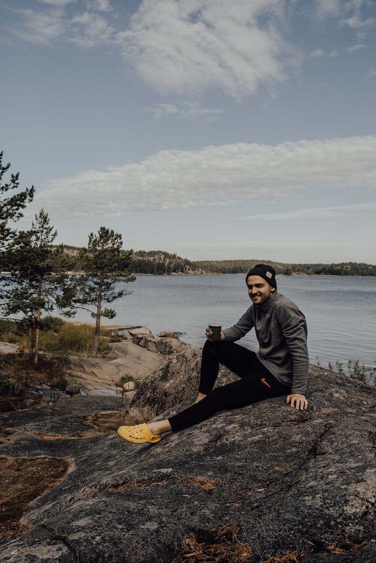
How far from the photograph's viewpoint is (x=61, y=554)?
2.11 meters

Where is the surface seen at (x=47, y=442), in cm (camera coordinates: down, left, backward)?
(299, 261, -685)

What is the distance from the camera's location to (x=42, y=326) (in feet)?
48.5

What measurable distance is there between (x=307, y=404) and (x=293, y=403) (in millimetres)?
149

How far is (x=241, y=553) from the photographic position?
218 cm

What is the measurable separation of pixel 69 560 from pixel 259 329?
3249 mm

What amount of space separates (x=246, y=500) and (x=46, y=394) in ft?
41.8

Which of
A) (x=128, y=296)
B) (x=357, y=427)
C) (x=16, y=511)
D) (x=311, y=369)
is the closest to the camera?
(x=357, y=427)

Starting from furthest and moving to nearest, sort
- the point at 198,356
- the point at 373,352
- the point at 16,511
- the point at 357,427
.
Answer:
the point at 373,352 > the point at 198,356 > the point at 16,511 > the point at 357,427

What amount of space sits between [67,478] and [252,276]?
3.69m

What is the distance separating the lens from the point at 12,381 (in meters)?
14.0

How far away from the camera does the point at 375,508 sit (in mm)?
2316

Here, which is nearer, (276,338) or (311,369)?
(276,338)

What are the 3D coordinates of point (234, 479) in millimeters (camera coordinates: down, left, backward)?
(1637, -383, -3051)

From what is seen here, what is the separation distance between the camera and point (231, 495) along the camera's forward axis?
2.82 meters

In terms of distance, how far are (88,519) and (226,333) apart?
2.99 metres

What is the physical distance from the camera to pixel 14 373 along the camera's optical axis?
51.3 ft

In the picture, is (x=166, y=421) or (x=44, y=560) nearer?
(x=44, y=560)

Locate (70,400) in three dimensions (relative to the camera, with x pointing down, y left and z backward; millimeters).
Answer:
(3441, 3390, -10641)

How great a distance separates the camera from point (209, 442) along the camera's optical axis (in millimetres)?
3902

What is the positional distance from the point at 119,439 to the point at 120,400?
577cm

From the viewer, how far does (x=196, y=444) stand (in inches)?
155

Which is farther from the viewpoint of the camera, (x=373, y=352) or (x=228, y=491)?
(x=373, y=352)
